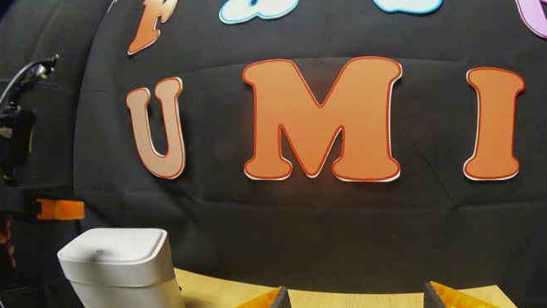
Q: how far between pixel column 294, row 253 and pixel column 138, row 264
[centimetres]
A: roughly 39.6 centimetres
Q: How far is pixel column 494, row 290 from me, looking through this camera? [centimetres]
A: 44.2 centimetres from the camera.
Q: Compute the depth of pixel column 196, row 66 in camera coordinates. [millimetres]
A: The depth is 675 millimetres.
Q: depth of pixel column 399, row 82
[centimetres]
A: Somewhere near 49.7 centimetres.
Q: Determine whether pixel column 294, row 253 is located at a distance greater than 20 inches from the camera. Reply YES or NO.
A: YES
